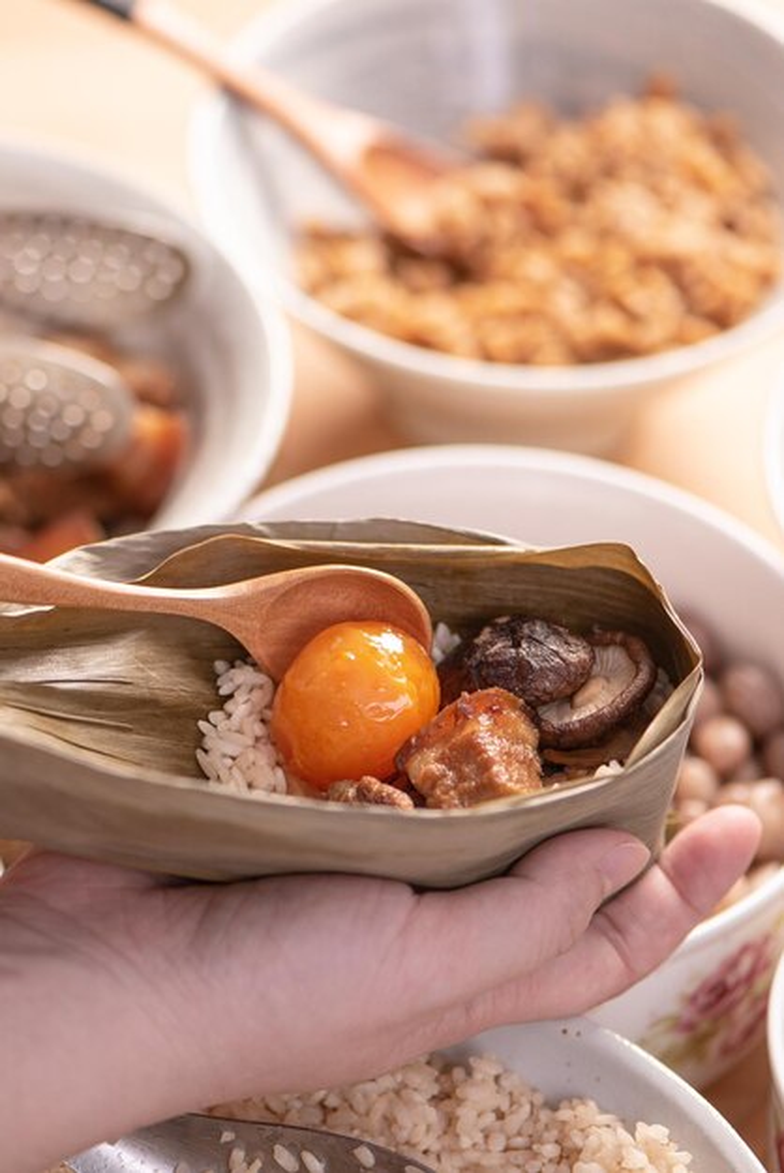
(1) does the salted egg yolk at x=353, y=701 sit further than 350 millimeters away from the lens
Reply YES or NO.
Solution: YES
(2) How far off is the point at x=524, y=994 from whoever took this picture, in mm? Number only.
Solution: 480
(3) How far is the point at x=439, y=965 from me, looking through this camera, in mm? Number only.
Solution: 448
(4) dist the salted egg yolk at x=353, y=701 to the point at x=439, y=965, in mm? Number only.
Solution: 48
